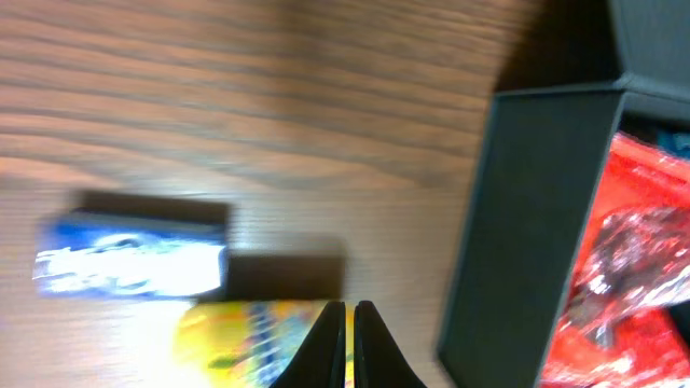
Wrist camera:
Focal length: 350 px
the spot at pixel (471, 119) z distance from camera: 20.8 cm
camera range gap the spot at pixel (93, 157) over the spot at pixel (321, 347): 10.4 cm
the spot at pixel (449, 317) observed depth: 23.7 cm
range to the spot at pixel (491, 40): 19.8 cm
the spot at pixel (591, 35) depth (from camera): 21.0 cm
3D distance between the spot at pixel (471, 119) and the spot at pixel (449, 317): 13.2 cm
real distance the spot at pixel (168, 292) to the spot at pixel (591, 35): 28.0 cm
